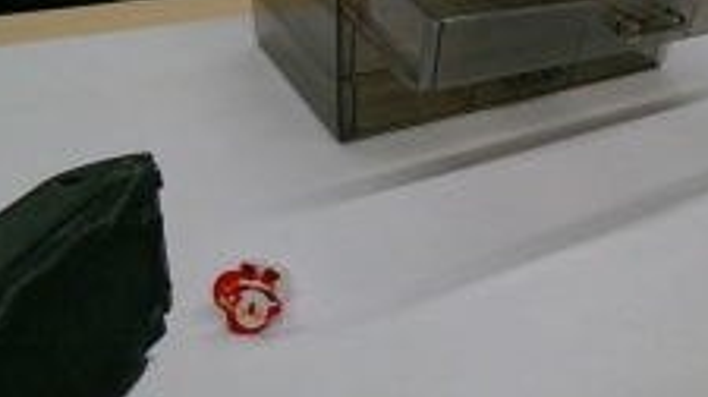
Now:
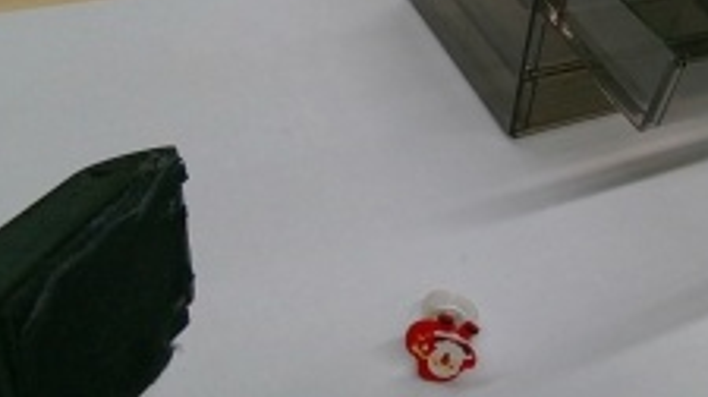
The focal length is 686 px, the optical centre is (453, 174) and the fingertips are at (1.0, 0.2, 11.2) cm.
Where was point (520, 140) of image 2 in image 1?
[350, 145]
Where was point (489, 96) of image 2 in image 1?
[323, 111]
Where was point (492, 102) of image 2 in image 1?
[326, 116]
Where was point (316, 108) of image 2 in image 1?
[158, 130]
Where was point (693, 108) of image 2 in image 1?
[467, 73]
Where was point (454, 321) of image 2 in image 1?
[255, 268]
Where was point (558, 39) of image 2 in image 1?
[369, 45]
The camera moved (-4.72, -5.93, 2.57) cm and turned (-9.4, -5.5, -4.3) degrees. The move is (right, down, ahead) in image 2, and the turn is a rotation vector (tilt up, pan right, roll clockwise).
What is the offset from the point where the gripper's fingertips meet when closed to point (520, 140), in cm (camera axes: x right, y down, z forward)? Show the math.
Same point in image 1: (350, 145)
Lens distortion: small
Without the rotation = (350, 145) rotated by (9.4, 5.5, 4.3) degrees = (422, 26)
Shift in y = 26 - 140 = -114 px
Pixels from centre = 26 - 174 = -148 px
Depth = (focal length * move down - pixels from centre * move ahead) / shift = (686 * (-5.93) - (-148) * 2.57) / (-114) = (-4067.98 - (-380.36)) / (-114) = -3687.62 / (-114) = 32.3 cm
Right of the camera = (x - centre x) * depth / focal length = (520 - 453) * 32.3 / 686 = 3.2 cm
Down from the camera = (y - centre y) * depth / focal length = (140 - 174) * 32.3 / 686 = -1.6 cm
From the fingertips = (right, down, depth) - fingertips = (3.2, -1.6, 32.3) - (1.0, 0.2, 11.2) = (2.2, -1.8, 21.1) cm
Would the fingertips close on that exact spot? no
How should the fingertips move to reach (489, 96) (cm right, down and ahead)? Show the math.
Same point in image 1: (323, 111)
Lens distortion: small
Without the rotation = (323, 111) rotated by (9.4, 5.5, 4.3) degrees = (397, -11)
Shift in y = -11 - 96 = -107 px
Pixels from centre = -11 - 174 = -185 px
Depth = (focal length * move down - pixels from centre * move ahead) / shift = (686 * (-5.93) - (-185) * 2.57) / (-107) = (-4067.98 - (-475.45)) / (-107) = -3592.53 / (-107) = 33.6 cm
Right of the camera = (x - centre x) * depth / focal length = (489 - 453) * 33.6 / 686 = 1.8 cm
Down from the camera = (y - centre y) * depth / focal length = (96 - 174) * 33.6 / 686 = -3.8 cm
From the fingertips = (right, down, depth) - fingertips = (1.8, -3.8, 33.6) - (1.0, 0.2, 11.2) = (0.8, -4.0, 22.4) cm
Would the fingertips close on that exact spot? no
